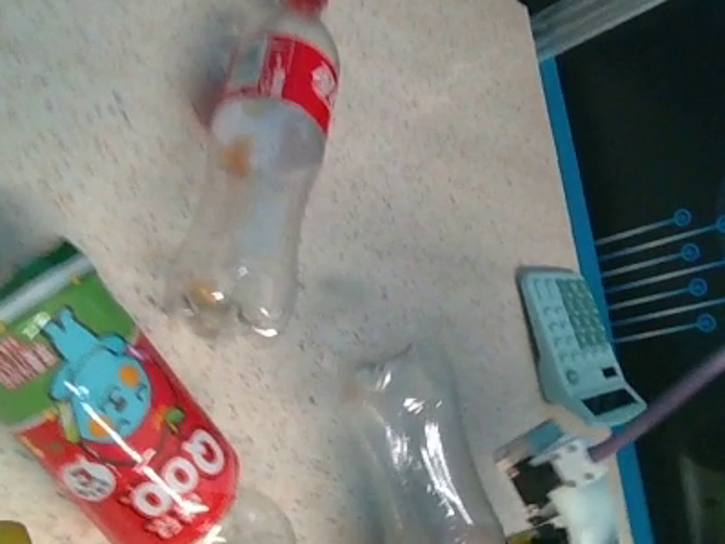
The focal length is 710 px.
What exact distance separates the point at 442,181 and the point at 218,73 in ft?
0.702

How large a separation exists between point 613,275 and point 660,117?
17.3 cm

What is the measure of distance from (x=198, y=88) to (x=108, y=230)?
0.363ft

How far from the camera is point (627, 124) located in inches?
30.26

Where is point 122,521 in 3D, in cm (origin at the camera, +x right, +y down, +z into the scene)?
(-9.0, 9.4, 26.3)

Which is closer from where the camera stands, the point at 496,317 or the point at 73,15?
the point at 73,15

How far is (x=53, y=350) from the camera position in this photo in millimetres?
245

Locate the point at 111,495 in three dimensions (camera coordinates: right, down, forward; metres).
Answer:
(-0.093, 0.083, 0.259)

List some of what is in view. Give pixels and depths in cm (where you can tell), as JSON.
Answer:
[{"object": "clear bottle", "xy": [422, 452]}, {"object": "red-labelled bottle", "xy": [264, 142], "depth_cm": 36.2}, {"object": "green-and-red labelled bottle", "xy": [126, 455], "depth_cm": 25.6}]

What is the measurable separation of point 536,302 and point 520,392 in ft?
0.266

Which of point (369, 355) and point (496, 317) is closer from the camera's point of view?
point (369, 355)

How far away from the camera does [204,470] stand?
27.4cm

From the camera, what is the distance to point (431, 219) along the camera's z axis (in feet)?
1.784

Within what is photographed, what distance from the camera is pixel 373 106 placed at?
0.526 m

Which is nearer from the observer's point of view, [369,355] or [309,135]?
[309,135]

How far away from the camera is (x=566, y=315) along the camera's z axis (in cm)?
63.0

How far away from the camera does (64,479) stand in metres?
0.259

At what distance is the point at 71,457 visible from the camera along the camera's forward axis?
0.833 feet
